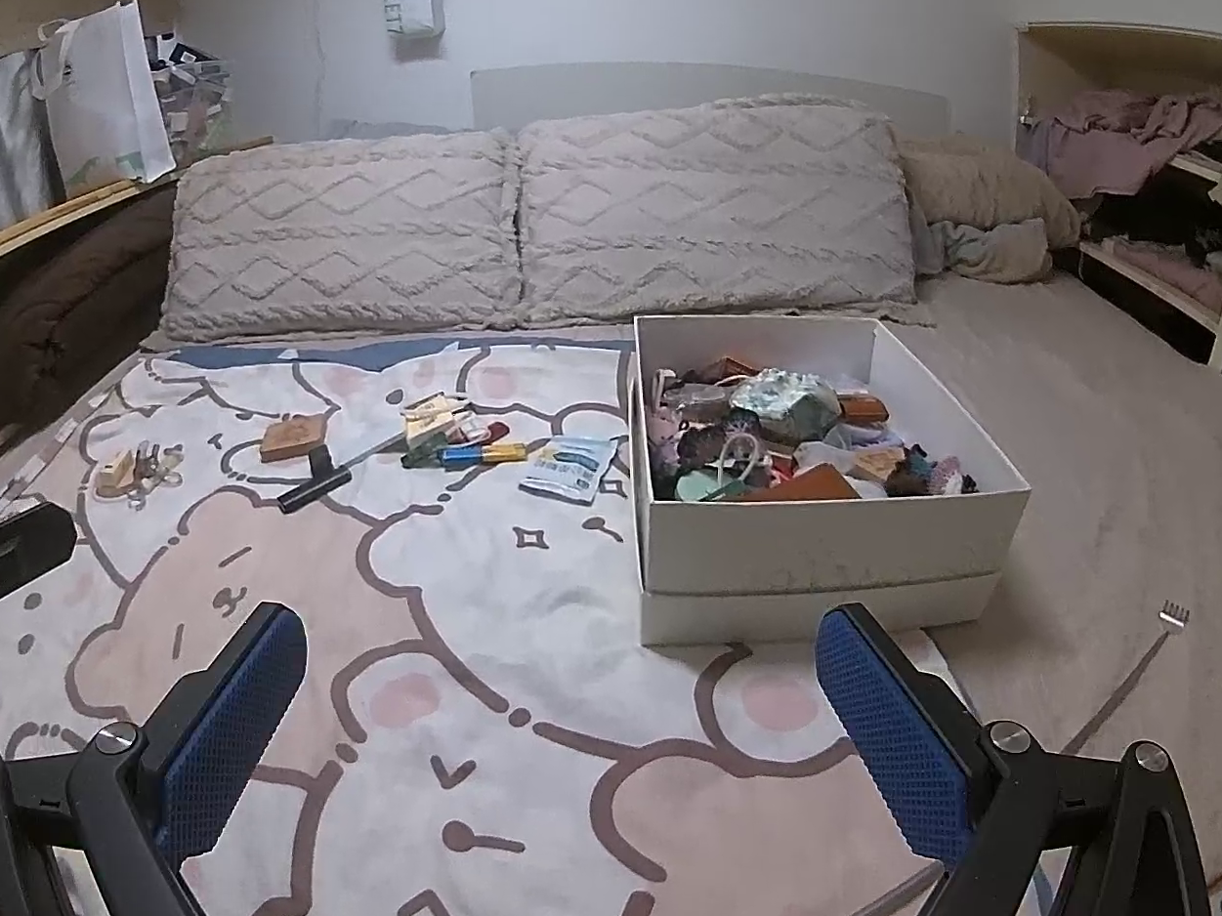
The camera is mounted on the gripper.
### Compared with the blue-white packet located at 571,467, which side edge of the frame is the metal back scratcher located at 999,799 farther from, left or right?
left

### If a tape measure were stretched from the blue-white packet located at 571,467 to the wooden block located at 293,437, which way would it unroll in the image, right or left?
left

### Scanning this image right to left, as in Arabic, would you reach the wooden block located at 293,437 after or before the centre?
after

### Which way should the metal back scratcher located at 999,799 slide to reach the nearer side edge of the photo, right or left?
right

